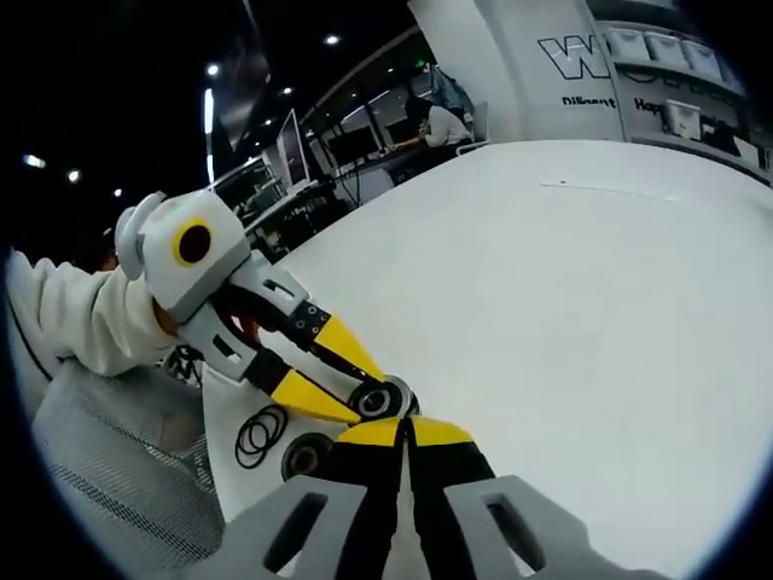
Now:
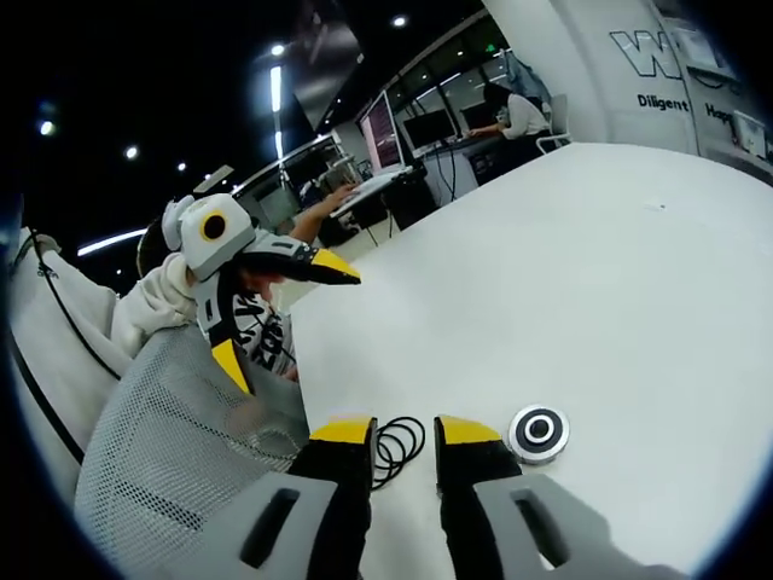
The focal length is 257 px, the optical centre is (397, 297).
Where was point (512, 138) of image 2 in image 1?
[433, 146]
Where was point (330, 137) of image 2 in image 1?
[260, 159]
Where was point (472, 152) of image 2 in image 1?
[393, 166]
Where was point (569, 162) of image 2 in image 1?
[481, 159]
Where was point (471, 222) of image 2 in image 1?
[364, 226]
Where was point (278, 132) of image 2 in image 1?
[210, 155]
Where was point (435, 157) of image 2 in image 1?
[356, 174]
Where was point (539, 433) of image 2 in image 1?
[374, 406]
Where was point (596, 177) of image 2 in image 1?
[497, 169]
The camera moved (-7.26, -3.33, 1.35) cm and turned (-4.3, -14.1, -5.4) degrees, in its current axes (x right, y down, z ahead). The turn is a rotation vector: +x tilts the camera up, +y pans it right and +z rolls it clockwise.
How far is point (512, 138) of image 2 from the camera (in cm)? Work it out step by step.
In image 1: (433, 146)
Lens distortion: too large to triangulate
Depth: about 163.5 cm
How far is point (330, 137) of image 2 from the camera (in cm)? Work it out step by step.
In image 1: (260, 159)
Lens distortion: too large to triangulate
Depth: about 387.6 cm
